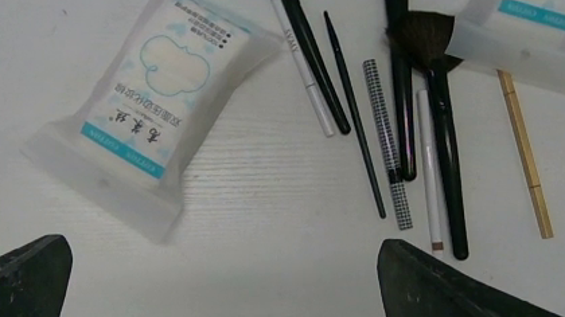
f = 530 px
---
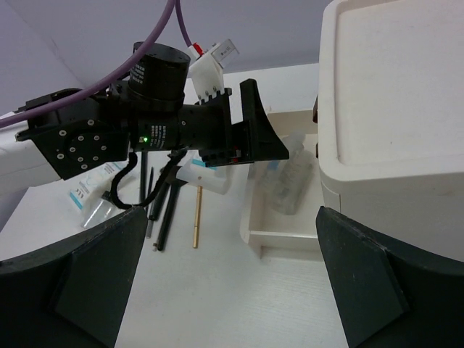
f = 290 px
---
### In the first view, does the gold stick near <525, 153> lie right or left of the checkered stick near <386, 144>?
right

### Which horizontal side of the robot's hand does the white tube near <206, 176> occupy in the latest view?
left

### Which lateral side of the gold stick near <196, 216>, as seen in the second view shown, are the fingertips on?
right

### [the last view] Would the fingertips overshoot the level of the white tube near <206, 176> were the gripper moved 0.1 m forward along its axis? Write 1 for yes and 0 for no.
0

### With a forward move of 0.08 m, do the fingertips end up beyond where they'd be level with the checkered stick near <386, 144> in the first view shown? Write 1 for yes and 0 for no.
0

